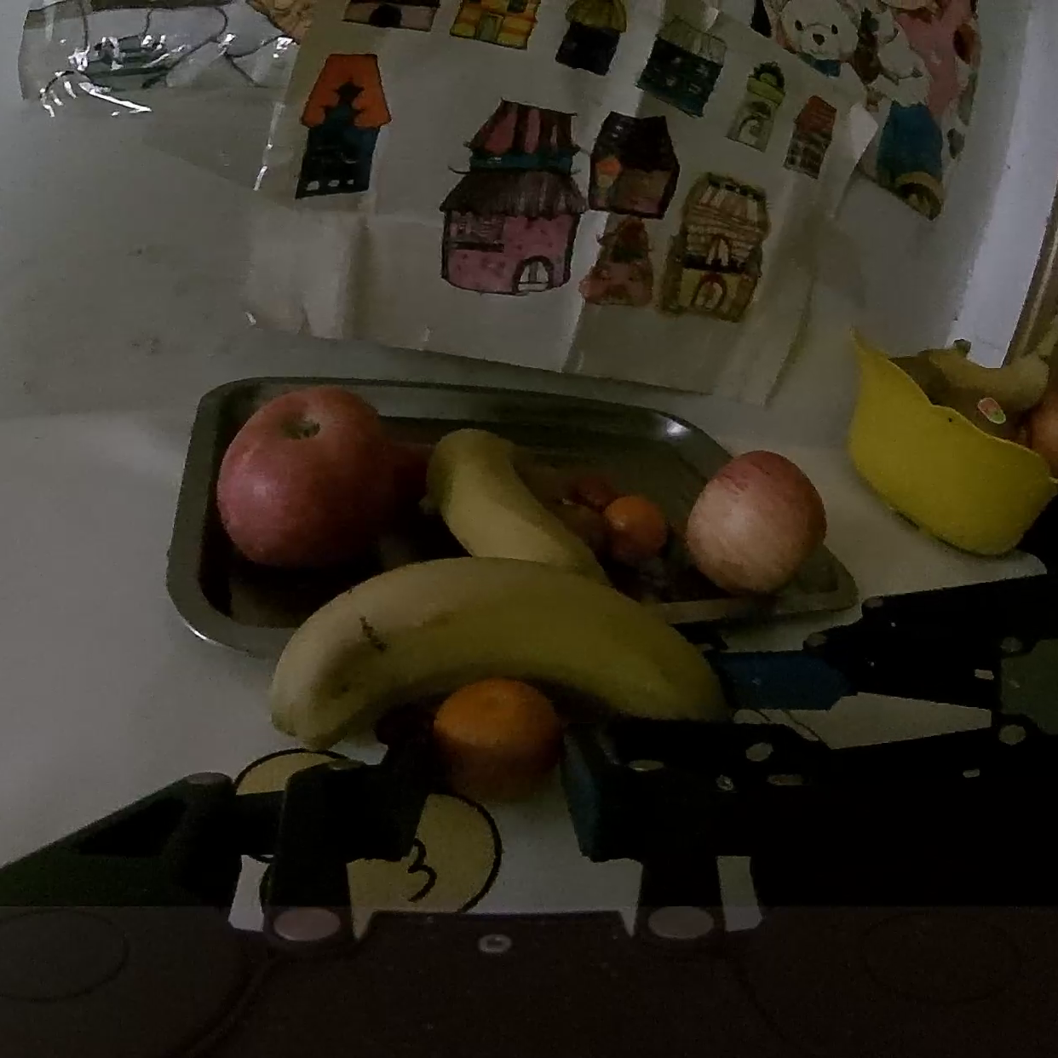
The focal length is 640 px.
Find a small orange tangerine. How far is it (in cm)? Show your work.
Pixel: (497, 746)
Edges: (486, 680), (515, 801)
Size in the image = sqrt((515 - 486)^2 + (801 - 680)^2) = 124 px
Actual size: about 3.1 cm
Depth = focal length * actual size / size in the image = 640 * 3.1 / 124 = 16.0 cm
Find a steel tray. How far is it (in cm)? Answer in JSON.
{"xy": [208, 529], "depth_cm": 21.5}
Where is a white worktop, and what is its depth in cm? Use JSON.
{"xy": [20, 597], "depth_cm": 18.4}
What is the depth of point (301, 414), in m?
0.21
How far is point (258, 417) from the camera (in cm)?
21.2
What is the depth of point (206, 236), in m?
0.27
